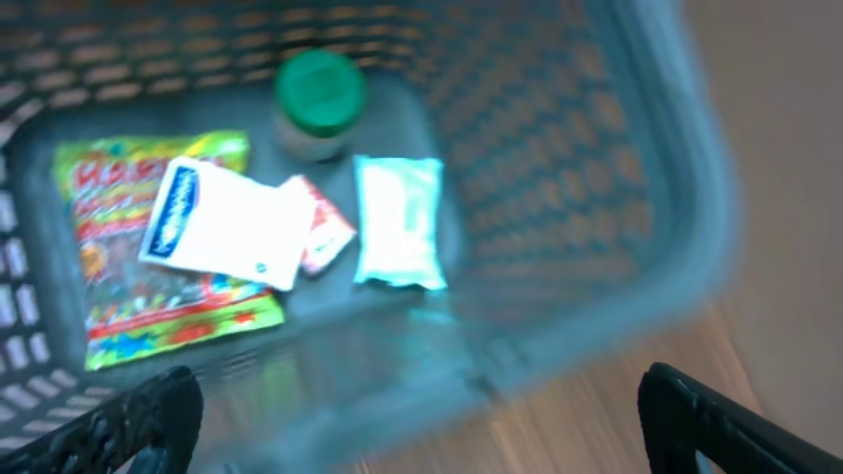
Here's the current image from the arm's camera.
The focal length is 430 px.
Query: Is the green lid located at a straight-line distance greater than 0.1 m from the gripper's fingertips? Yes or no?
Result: Yes.
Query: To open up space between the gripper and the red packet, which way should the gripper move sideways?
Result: Right.
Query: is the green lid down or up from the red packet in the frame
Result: Up.
